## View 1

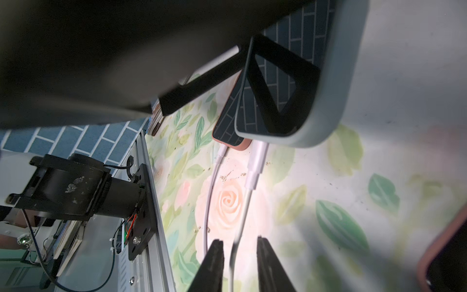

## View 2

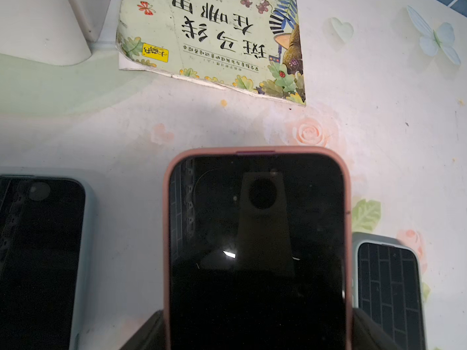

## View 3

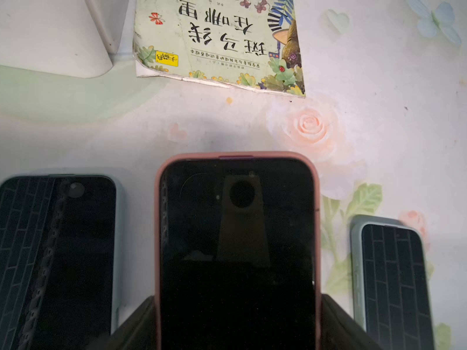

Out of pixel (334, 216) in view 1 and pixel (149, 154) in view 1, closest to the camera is pixel (334, 216) in view 1.
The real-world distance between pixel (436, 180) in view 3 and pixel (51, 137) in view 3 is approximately 15 inches.
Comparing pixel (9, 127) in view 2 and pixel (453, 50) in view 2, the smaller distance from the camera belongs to pixel (9, 127) in view 2.
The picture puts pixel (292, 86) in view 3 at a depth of 8 inches.
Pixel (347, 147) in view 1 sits 5 inches from the camera.
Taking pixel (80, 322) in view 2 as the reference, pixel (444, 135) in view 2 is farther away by 5 inches.
